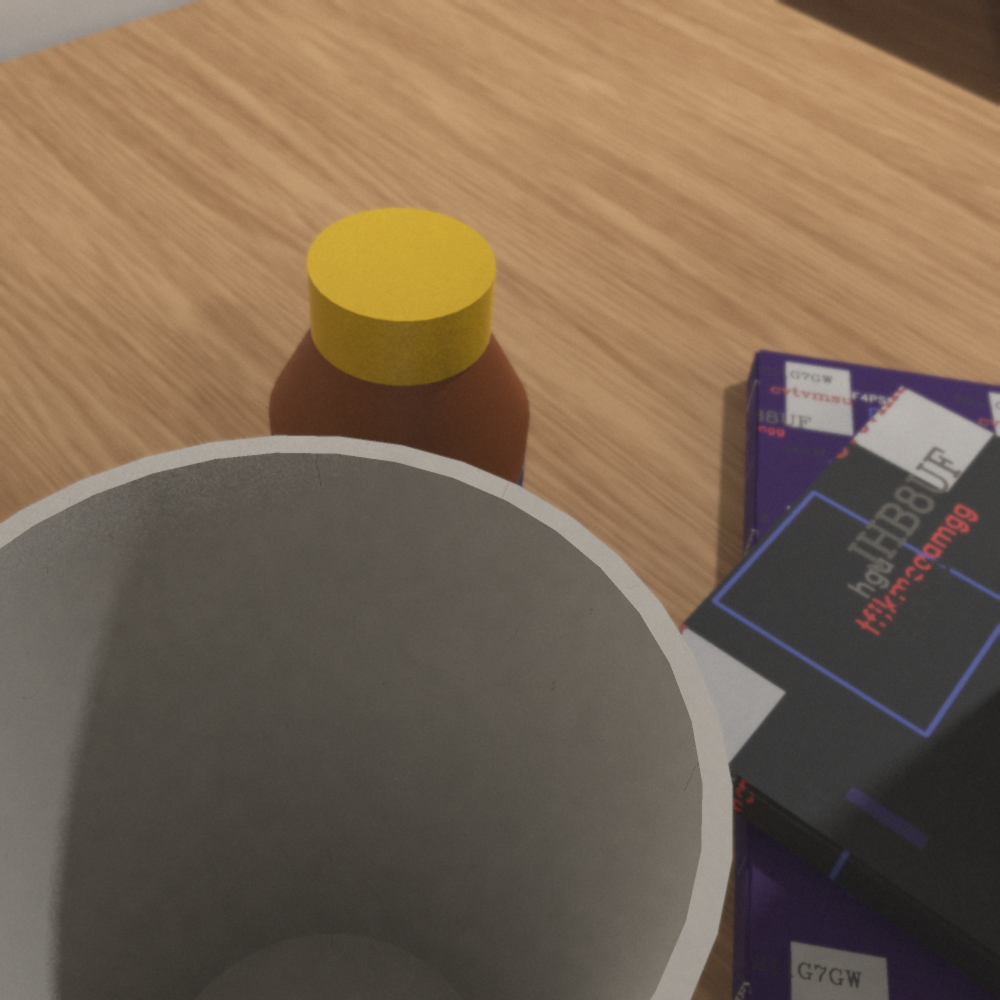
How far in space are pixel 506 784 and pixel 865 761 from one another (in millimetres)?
89

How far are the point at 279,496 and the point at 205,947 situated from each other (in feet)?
0.309

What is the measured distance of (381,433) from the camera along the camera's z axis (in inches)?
7.80

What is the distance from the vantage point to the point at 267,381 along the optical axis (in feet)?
1.061

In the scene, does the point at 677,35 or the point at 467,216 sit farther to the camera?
the point at 677,35

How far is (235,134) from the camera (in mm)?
404

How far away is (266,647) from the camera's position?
17.0 centimetres

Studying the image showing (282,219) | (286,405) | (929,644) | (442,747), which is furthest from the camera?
(282,219)

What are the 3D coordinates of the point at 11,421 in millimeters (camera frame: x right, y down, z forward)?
(-122, -20, 307)

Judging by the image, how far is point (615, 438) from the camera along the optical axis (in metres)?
0.318

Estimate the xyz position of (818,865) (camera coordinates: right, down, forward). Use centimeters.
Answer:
(5.8, 6.7, 22.5)

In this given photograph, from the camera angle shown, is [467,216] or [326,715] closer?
[326,715]

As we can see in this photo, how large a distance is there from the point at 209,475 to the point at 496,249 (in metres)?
0.235

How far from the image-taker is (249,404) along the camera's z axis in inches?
12.48

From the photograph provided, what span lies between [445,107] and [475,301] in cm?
25.8

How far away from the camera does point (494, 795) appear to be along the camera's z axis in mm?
178

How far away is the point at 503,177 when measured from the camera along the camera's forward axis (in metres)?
0.398

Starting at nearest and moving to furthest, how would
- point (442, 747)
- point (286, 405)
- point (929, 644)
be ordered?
point (442, 747) < point (286, 405) < point (929, 644)

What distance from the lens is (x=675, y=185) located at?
40.1 cm

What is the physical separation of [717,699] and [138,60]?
32.3 centimetres

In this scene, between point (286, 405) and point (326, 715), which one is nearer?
point (326, 715)

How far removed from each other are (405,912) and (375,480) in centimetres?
9.4

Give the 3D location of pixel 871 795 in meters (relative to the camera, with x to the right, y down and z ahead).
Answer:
(0.069, 0.055, 0.227)
